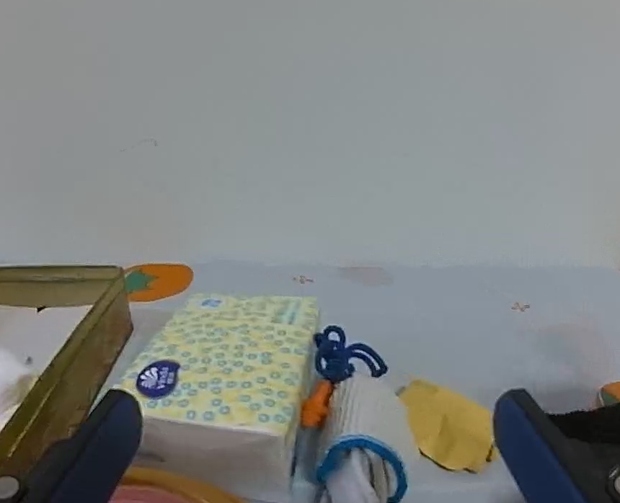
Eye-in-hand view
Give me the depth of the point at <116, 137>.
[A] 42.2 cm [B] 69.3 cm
A
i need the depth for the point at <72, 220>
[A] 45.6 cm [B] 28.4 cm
A
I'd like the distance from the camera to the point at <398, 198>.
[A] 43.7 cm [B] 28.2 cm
A
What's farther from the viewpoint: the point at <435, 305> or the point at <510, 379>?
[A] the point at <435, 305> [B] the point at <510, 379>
A
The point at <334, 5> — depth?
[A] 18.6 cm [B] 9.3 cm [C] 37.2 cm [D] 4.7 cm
C
